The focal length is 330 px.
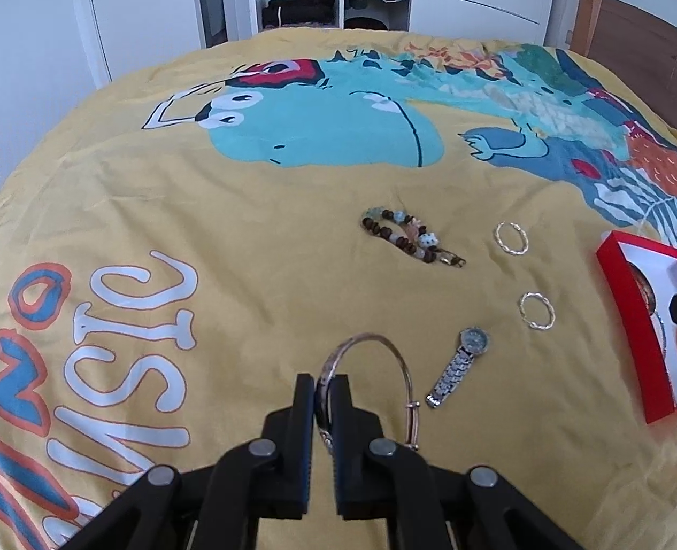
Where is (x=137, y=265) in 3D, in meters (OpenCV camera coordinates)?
(-0.180, -0.011, 0.256)

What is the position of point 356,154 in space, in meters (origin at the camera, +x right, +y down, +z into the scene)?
(0.023, -0.142, 0.370)

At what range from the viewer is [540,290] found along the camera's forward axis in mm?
265

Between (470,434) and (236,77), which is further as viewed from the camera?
(236,77)

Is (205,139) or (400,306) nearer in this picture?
(400,306)

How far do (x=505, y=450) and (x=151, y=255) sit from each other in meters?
0.326

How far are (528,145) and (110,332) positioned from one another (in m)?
0.579

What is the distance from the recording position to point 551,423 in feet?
0.617

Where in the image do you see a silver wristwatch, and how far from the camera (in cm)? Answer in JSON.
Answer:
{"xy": [461, 365], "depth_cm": 22.1}

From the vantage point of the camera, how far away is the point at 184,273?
25.4cm

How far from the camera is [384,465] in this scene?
0.214ft

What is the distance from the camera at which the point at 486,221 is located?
0.314 meters

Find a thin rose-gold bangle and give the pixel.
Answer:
(383, 343)

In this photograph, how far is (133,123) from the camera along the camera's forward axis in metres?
0.458

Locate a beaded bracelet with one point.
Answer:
(408,236)

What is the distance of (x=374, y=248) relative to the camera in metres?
0.280

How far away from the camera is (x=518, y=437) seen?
0.184 m

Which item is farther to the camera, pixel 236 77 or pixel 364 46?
pixel 364 46

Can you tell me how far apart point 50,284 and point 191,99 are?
0.434 metres
